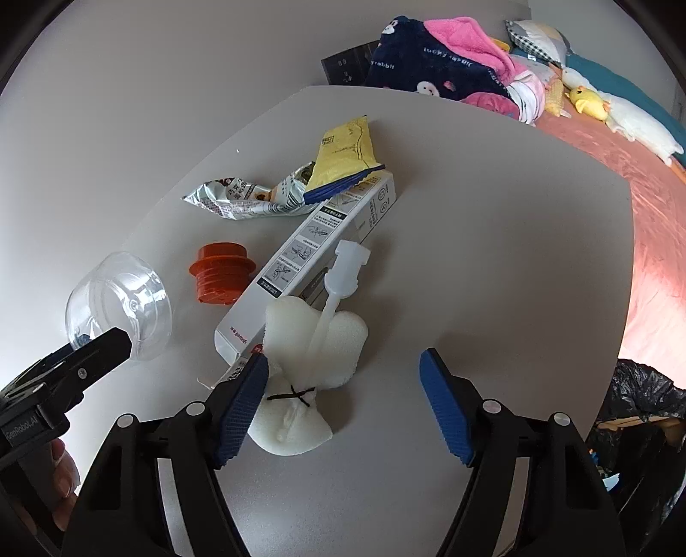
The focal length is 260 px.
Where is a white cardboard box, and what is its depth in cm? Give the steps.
Location: (296, 269)
Edge pixels: (272, 257), (316, 296)
Size in the image = √((316 - 272)² + (296 - 257)²) = 59 px
Actual size ≈ 3.4 cm
Depth = focal length · actual size / size in the image = 260 · 3.4 / 59 = 15.0 cm
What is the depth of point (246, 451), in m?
0.122
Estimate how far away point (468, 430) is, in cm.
6.4
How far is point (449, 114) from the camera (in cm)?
21.8
